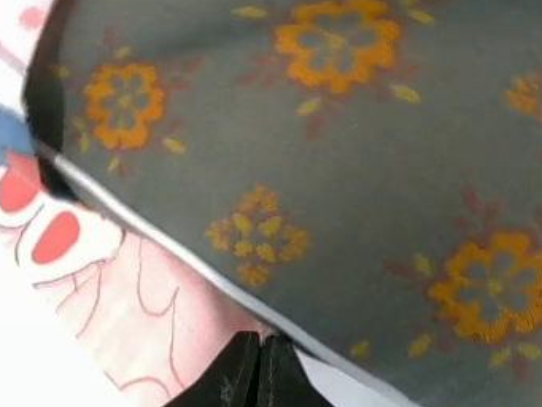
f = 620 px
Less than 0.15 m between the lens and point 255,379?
yes
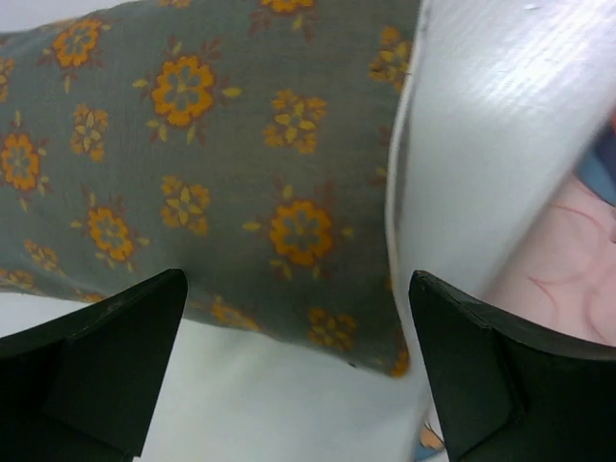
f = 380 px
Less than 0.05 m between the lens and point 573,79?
no
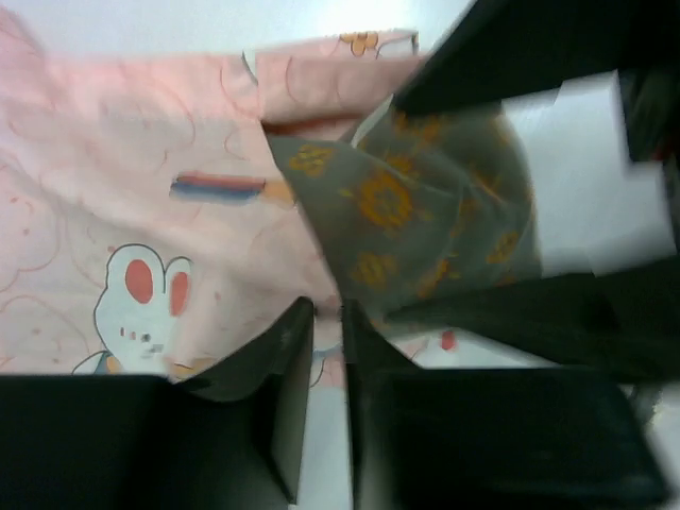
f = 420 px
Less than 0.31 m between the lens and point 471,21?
yes
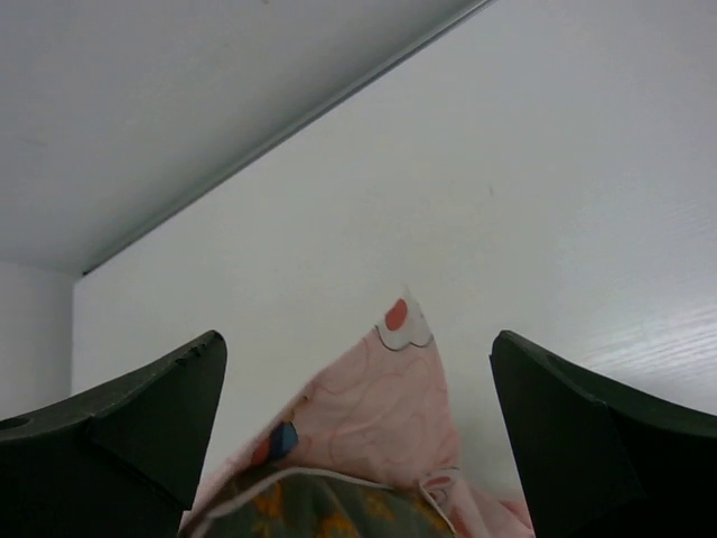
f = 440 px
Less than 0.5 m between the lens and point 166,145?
no
